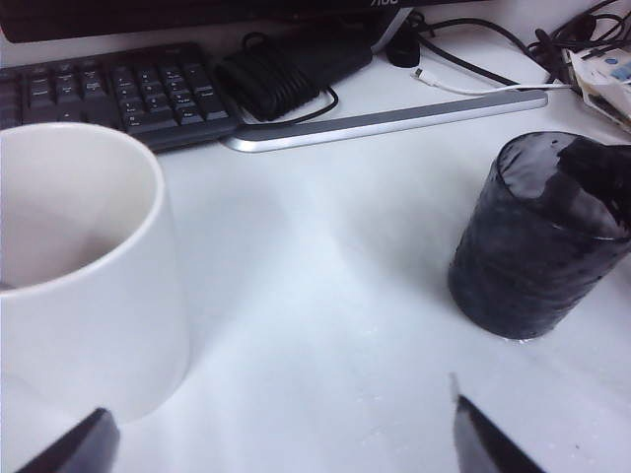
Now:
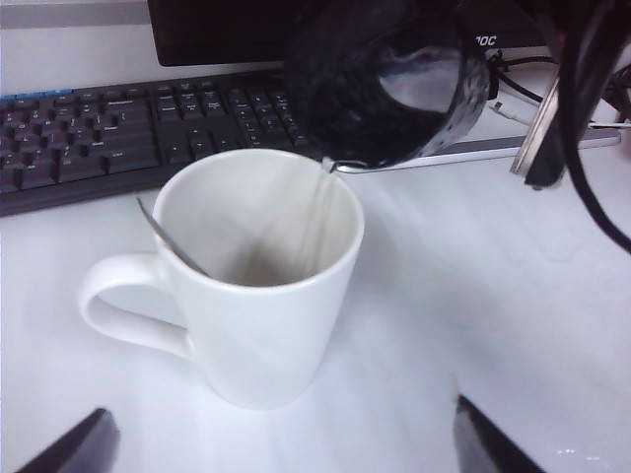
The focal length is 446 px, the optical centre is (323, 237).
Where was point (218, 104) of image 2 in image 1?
[98, 85]
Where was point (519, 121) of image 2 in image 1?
[440, 88]
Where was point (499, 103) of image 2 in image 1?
[419, 70]
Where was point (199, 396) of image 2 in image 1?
[43, 411]
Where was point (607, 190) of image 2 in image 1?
hidden
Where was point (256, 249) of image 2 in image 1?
[90, 241]
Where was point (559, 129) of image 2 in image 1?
moved
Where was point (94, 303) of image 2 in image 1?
out of view
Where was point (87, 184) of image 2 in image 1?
out of view
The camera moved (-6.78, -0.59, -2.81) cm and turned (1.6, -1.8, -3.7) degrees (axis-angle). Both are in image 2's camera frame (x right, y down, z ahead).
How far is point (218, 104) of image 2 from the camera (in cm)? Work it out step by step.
Match in image 1: (98, 85)
Lens distortion: small
Without the rotation = (98, 85) rotated by (-1.6, 1.8, 3.7) degrees = (127, 88)
Shift in x = 127 − 218 = -91 px
Pixels from centre = 127 − 323 = -196 px
Depth = (focal length × move right − pixels from centre × move ahead) / shift = (446 × (-6.78) − (-196) × (-2.81)) / (-91) = (-3023.88 − 550.76) / (-91) = -3574.64 / (-91) = 39.3 cm
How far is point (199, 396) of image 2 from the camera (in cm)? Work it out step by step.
Match in image 1: (43, 411)
Lens distortion: small
Without the rotation = (43, 411) rotated by (-1.6, 1.8, 3.7) degrees = (48, 404)
Shift in x = 48 − 199 = -151 px
Pixels from centre = 48 − 323 = -275 px
Depth = (focal length × move right − pixels from centre × move ahead) / shift = (446 × (-6.78) − (-275) × (-2.81)) / (-151) = (-3023.88 − 772.75) / (-151) = -3796.63 / (-151) = 25.1 cm
